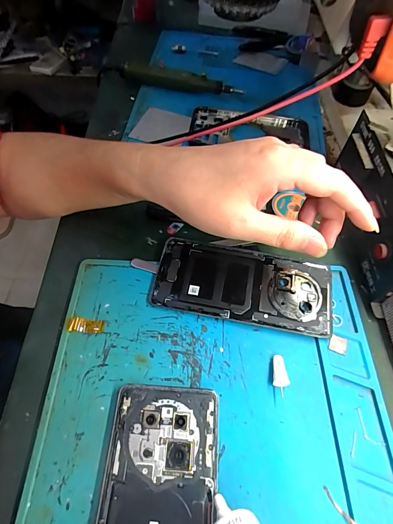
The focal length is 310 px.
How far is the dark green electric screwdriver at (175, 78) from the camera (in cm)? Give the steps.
Opposite edges: (121, 70), (243, 91)
Actual size parallel to the image plane ≈ 17.6 cm
Apparent size = √((243 − 121)² + (91 − 70)²) = 124 px
Depth = focal length × actual size ÷ apparent size = 310 × 17.6 ÷ 124 = 44.0 cm
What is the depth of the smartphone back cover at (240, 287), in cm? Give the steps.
Opposite edges: (157, 268), (331, 303)
Actual size parallel to the image plane ≈ 15.9 cm
Apparent size = √((331 − 157)² + (303 − 268)²) = 177 px
Depth = focal length × actual size ÷ apparent size = 310 × 15.9 ÷ 177 = 27.8 cm
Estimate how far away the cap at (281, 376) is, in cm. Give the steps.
Opposite edges: (281, 356), (281, 396)
Actual size parallel to the image plane ≈ 3.1 cm
Apparent size = 396 − 356 = 40 px
Depth = focal length × actual size ÷ apparent size = 310 × 3.1 ÷ 40 = 24.0 cm
